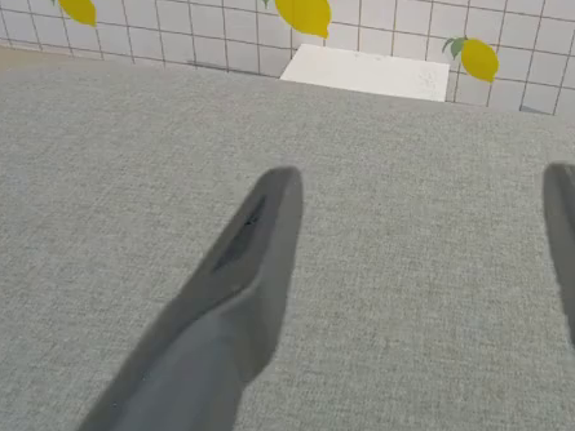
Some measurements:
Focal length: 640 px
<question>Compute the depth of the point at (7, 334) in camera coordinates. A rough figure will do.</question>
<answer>about 25 cm</answer>
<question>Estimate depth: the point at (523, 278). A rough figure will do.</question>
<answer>about 25 cm</answer>
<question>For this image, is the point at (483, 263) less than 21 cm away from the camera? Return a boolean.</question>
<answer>false</answer>
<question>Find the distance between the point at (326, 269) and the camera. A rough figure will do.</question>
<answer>about 27 cm</answer>
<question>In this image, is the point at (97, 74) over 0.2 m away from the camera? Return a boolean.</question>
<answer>true</answer>
